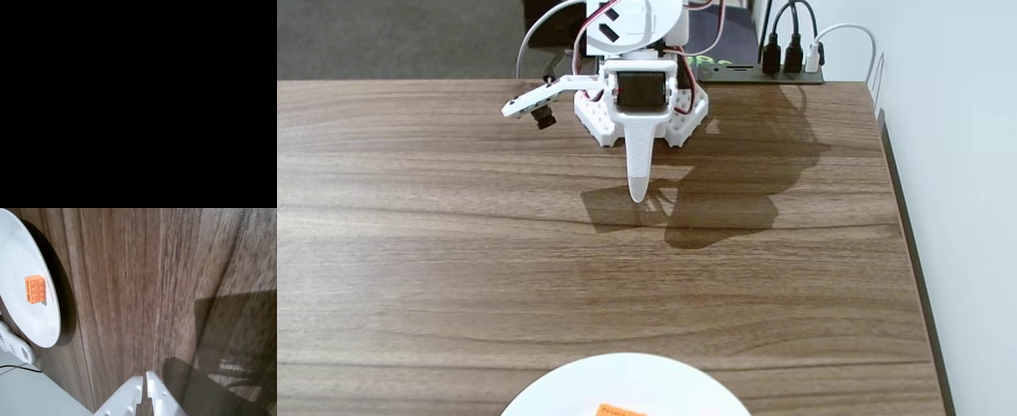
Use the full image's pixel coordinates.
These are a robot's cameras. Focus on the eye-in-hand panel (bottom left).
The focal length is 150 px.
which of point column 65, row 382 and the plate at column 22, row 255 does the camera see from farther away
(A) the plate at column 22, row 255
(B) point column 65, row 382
B
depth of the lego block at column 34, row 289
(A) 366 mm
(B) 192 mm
B
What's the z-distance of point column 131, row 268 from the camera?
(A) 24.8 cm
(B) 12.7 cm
B
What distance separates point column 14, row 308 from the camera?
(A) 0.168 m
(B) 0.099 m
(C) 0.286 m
C
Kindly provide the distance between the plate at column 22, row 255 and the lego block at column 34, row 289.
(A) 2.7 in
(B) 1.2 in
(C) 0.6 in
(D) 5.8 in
A
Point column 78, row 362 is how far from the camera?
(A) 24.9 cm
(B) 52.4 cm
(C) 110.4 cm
A
